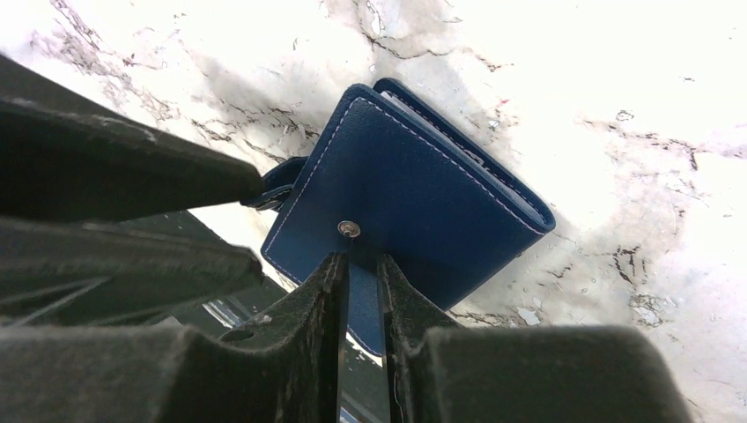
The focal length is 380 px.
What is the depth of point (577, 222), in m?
0.121
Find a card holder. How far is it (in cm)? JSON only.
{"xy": [395, 176], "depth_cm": 12.3}
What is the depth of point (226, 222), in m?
0.226
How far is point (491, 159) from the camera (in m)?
0.125
